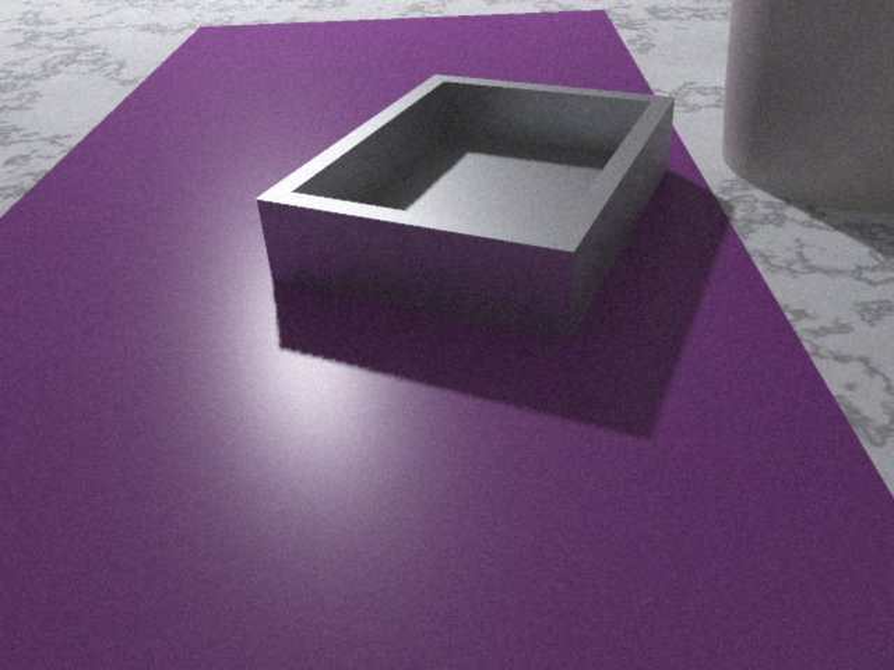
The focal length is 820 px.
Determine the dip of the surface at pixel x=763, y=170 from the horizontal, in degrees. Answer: 84 degrees
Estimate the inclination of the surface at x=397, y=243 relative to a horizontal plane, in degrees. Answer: 90 degrees
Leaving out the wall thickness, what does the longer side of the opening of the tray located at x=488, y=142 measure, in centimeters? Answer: 11.4 cm
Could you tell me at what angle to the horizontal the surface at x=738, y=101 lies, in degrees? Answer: 85 degrees
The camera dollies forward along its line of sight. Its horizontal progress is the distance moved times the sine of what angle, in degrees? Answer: 56 degrees
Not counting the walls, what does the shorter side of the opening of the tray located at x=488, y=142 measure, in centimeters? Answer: 8.5 cm
